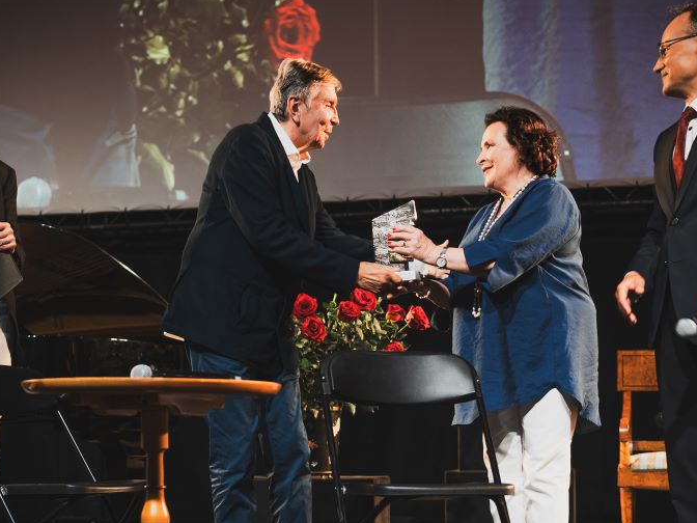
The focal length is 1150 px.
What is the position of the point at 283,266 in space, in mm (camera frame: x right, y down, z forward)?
(-172, 13, 3047)

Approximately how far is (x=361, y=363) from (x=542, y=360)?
0.50 metres

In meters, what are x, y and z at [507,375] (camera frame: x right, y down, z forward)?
(0.44, 0.32, 3.19)

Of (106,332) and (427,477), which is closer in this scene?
(106,332)

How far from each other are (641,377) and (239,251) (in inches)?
120

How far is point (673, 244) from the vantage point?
2.97 m

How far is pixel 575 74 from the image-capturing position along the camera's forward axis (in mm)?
6057

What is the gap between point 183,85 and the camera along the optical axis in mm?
6540

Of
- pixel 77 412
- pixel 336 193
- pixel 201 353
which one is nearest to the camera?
pixel 201 353

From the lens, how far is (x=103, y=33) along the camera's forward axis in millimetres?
6691

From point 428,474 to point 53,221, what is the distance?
263cm

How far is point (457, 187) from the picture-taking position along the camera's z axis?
6178mm

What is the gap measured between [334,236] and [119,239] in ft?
12.2

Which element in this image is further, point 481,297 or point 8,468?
point 8,468

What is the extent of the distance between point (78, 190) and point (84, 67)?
28.1 inches

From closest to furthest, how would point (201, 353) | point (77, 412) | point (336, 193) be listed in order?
1. point (201, 353)
2. point (77, 412)
3. point (336, 193)

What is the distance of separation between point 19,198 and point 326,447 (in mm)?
3162

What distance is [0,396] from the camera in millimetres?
3267

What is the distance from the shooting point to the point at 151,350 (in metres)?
4.66

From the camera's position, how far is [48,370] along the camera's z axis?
14.9ft

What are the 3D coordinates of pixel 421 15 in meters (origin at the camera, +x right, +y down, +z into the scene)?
(0.40, -1.33, 6.26)

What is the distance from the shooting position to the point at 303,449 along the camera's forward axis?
3045 millimetres

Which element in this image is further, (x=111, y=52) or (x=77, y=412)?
(x=111, y=52)
